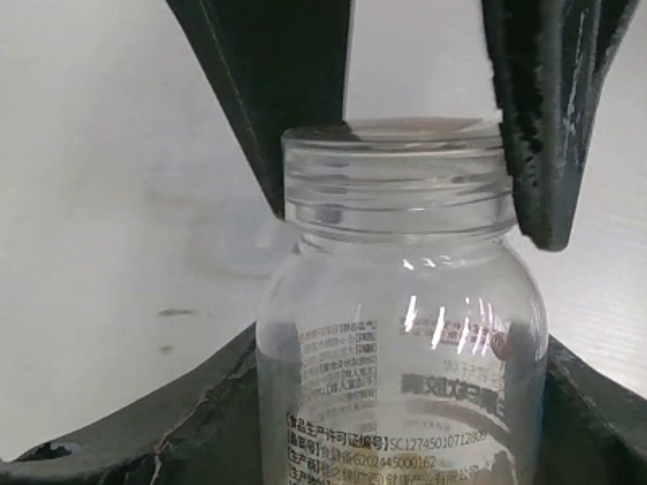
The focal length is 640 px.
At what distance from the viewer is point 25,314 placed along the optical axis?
286mm

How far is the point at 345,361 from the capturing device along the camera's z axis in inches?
3.64

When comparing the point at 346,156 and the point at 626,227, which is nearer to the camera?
the point at 346,156

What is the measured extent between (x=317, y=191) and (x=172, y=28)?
0.266m

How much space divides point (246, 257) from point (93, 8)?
156mm

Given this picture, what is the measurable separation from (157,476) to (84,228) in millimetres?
243

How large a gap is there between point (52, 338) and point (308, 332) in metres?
0.217

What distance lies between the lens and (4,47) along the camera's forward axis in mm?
331

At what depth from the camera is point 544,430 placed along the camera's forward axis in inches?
4.14

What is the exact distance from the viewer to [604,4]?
0.094 meters

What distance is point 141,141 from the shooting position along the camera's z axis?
0.309 m

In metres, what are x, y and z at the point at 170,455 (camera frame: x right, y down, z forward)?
(-0.018, 0.025, 0.077)

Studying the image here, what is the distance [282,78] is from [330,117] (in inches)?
0.61

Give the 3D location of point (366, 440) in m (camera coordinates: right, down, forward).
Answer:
(0.006, 0.029, 0.091)

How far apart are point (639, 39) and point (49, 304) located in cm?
31.0

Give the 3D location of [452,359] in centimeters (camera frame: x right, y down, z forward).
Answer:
(1.9, 1.7, 9.0)

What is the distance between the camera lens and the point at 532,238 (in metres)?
0.093

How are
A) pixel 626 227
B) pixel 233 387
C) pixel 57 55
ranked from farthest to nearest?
pixel 57 55, pixel 626 227, pixel 233 387

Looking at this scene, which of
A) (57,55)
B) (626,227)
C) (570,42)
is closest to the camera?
(570,42)

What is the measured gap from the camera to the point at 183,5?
3.77 inches

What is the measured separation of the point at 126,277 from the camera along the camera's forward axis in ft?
0.944

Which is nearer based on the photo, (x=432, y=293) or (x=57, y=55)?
(x=432, y=293)
